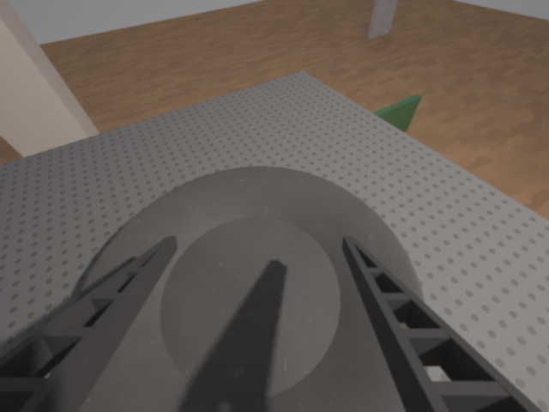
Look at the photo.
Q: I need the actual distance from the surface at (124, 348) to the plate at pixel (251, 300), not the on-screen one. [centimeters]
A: approx 7.0 cm
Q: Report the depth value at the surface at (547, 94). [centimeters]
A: It's about 185.4 cm away.
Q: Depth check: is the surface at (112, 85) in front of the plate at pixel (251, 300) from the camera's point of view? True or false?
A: False.
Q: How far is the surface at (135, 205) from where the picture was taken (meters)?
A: Approximately 0.207 m.
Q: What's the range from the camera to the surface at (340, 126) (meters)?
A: 0.266 m, roughly.
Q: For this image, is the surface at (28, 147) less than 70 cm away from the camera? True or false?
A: False.
